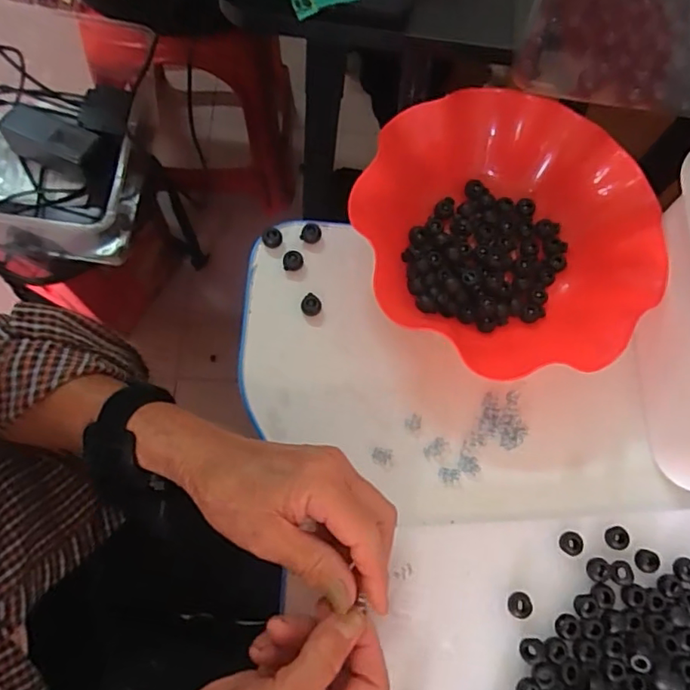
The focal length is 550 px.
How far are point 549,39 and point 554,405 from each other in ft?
0.907

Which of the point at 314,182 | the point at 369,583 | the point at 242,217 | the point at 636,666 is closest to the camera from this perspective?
the point at 369,583

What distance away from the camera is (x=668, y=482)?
0.401 metres

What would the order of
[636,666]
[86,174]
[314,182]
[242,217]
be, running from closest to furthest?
[636,666], [314,182], [86,174], [242,217]

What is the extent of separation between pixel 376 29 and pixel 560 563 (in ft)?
1.306

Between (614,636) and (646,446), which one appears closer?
(614,636)

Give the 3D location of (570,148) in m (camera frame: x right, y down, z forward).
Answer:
(0.188, -0.164, 0.443)

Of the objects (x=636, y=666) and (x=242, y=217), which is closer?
(x=636, y=666)

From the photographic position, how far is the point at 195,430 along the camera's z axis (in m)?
0.336

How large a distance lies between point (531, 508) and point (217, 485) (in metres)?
0.222

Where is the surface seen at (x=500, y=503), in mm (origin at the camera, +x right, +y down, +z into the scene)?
(112, 113, 387)

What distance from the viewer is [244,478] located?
11.96 inches

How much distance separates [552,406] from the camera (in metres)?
0.419

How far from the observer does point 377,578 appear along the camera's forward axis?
306 millimetres

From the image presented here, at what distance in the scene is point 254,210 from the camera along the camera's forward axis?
3.555ft

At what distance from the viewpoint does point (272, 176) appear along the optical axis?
1.040 meters

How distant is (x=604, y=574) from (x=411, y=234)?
0.929ft

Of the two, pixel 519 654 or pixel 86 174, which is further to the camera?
pixel 86 174

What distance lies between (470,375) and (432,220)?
0.134 m

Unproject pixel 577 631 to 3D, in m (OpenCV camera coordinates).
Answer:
(0.152, 0.186, 0.351)

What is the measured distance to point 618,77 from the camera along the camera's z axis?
394mm

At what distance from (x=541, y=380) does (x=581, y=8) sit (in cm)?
27.4

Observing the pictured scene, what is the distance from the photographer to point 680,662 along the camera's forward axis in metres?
0.349
